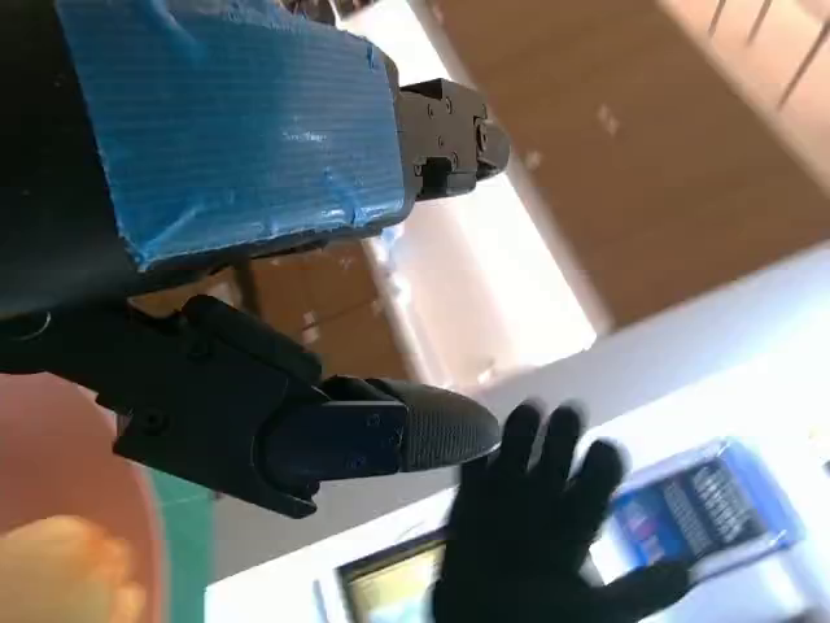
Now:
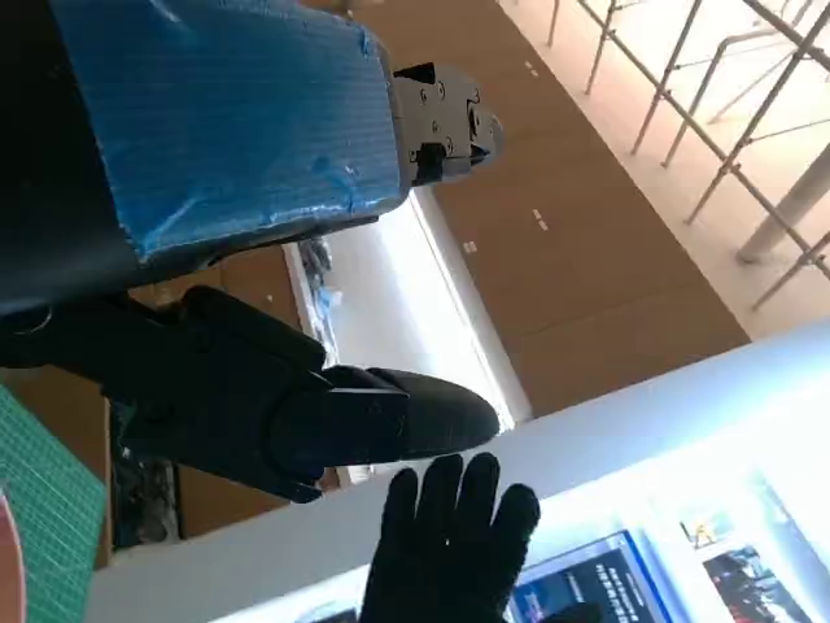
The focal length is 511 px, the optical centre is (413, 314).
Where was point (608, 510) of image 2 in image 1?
[705, 419]
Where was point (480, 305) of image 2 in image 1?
[548, 222]
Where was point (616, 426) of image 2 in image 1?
[711, 332]
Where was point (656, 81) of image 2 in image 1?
out of view
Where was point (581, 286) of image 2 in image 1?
[658, 189]
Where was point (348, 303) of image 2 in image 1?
[411, 234]
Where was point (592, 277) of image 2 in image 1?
[669, 178]
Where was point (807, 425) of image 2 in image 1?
out of view
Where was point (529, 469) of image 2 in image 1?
[618, 382]
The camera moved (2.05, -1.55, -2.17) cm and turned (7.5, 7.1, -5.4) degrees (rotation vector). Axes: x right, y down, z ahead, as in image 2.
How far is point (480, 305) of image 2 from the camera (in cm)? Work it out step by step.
In image 1: (548, 222)
Lens distortion: small
Without the rotation = (548, 222) rotated by (-7.5, -7.1, 5.4) degrees = (485, 301)
Disparity in x = 485 − 480 = 5 px, too small to triangulate
Estimated depth ≈ 196.4 cm
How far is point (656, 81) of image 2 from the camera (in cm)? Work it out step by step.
In image 1: out of view, so can't triangulate
Estimated depth ≈ 261.6 cm
